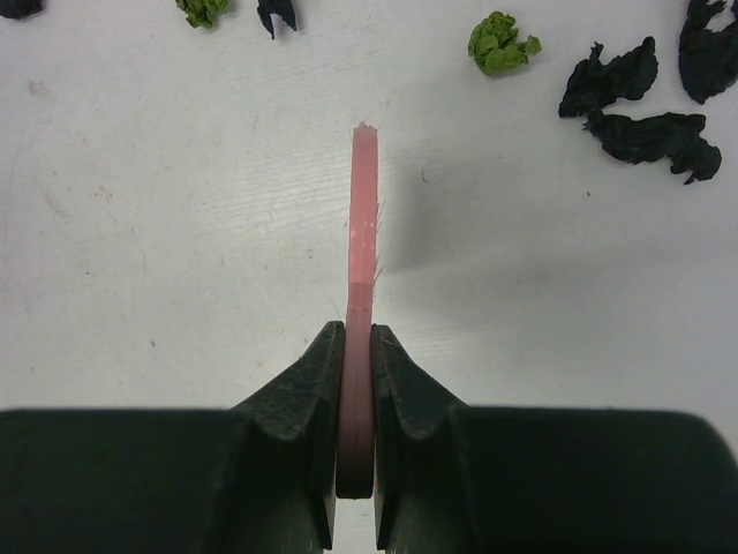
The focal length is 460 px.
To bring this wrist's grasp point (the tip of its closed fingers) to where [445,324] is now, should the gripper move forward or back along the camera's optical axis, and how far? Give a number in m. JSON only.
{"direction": "forward", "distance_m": 0.185}

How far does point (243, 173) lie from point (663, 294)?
1.020 ft

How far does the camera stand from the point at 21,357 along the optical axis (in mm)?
396

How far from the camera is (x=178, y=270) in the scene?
0.361 metres

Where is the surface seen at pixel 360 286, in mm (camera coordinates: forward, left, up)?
(145, 2, -4)

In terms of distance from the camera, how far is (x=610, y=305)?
1.031 ft

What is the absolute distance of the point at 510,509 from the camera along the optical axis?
0.097 ft

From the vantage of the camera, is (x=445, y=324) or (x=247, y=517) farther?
(x=445, y=324)

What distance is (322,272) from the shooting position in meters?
0.343

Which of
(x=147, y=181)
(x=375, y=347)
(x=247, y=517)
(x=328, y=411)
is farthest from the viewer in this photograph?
(x=147, y=181)

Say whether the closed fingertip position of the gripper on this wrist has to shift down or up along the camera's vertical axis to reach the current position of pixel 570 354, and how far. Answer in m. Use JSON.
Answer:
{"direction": "down", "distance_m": 0.038}

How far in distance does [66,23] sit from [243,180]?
0.184 m

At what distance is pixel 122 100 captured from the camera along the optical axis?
34.7 centimetres

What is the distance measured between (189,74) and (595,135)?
0.953ft

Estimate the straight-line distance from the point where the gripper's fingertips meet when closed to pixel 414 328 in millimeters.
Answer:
194

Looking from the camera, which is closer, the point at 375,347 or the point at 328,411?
the point at 328,411

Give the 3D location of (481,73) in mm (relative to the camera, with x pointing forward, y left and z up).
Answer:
(306, -78, 137)

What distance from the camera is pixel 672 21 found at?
0.284m

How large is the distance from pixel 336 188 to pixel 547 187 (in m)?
0.148

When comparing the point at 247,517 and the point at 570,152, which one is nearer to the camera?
the point at 247,517

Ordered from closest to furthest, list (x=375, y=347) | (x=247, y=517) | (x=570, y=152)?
(x=247, y=517) < (x=375, y=347) < (x=570, y=152)

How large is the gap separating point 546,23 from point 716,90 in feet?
0.372

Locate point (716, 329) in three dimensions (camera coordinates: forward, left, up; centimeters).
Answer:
(30.6, -23.9, -3.7)

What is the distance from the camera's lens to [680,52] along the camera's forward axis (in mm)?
281

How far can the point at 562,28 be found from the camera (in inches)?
11.57

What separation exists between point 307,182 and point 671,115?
0.243 metres

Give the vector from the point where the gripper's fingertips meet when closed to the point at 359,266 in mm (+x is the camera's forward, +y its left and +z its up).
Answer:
(0, 0, 22)
